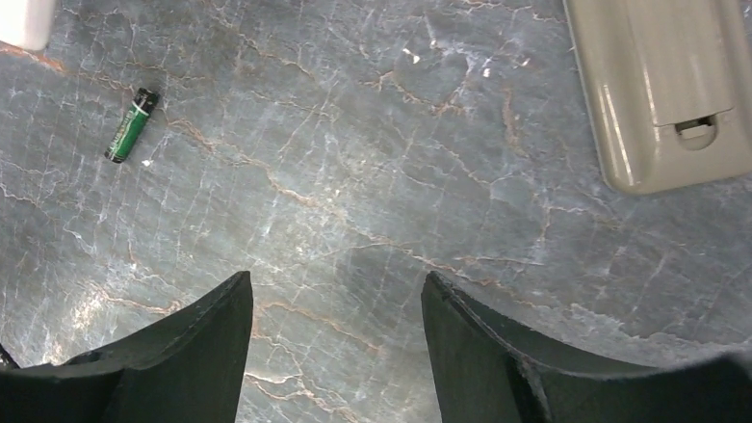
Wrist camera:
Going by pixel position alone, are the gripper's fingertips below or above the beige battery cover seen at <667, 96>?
below
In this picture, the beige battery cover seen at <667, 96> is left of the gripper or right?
right
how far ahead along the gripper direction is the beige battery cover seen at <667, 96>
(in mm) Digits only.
44
